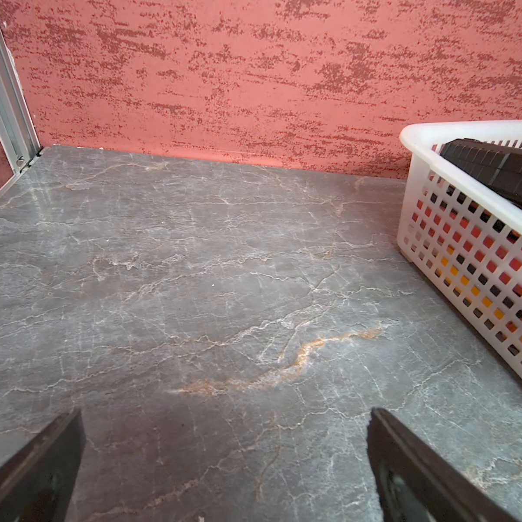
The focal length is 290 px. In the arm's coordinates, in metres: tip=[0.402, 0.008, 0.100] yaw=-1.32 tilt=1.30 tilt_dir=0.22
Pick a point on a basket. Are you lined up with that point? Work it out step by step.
Basket: pixel (486, 289)
Spot straight below the gripper: (208, 494)
Gap right in the picture ≈ 0.200 m
Gap up in the picture ≈ 0.109 m
Picture right, in the arm's axes = (cos(yaw), sin(yaw)) = (cos(-1.32), sin(-1.32)) = (0.248, -0.969)
Picture up, in the arm's axes = (-sin(yaw), cos(yaw)) = (0.969, 0.248)
Move = gap right · picture right + gap up · picture up = 0.200 · (0.248, -0.969) + 0.109 · (0.969, 0.248) = (0.155, -0.167) m
New position = tip + move = (0.402, 0.008) + (0.155, -0.167) = (0.557, -0.159) m
Distance to move = √(0.155² + (-0.167)²) = 0.228 m
Lined up (within 0.02 m)? 0.228 ≥ 0.02, so no
